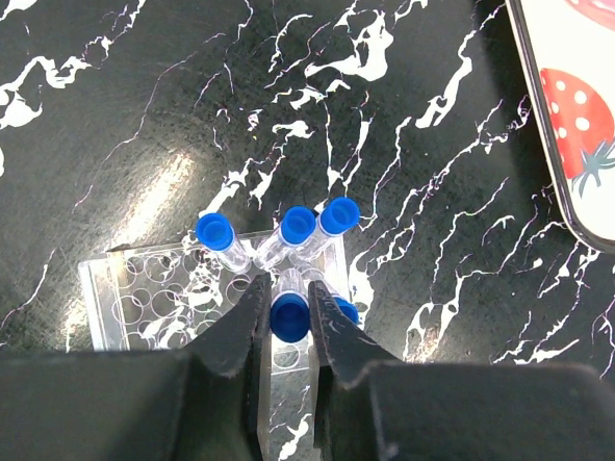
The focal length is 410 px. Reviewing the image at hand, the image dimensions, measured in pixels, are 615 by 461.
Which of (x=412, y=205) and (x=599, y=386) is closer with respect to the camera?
(x=599, y=386)

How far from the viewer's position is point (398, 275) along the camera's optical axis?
0.255 metres

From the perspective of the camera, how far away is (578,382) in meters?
0.034

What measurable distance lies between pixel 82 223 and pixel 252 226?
0.095 metres

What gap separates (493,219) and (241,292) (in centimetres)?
16.6

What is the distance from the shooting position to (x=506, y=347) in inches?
10.71

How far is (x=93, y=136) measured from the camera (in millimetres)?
220

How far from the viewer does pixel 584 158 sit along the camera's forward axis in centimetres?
26.3

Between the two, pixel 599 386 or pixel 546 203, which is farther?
pixel 546 203

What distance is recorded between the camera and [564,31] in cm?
25.2

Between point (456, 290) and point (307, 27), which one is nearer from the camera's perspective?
point (307, 27)

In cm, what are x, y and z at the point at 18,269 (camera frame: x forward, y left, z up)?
(22.0, 16.1, -2.1)

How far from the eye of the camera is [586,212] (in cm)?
26.2

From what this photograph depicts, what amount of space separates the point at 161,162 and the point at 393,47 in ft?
0.496

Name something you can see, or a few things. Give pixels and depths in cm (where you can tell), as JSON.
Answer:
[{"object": "small blue-capped tube", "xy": [289, 317], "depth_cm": 12.8}, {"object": "clear tube rack", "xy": [142, 297]}]

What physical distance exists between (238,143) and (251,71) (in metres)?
0.041

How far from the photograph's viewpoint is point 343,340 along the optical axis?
90 millimetres

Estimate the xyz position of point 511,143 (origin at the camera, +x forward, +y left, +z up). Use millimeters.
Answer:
(259, -129, 55)
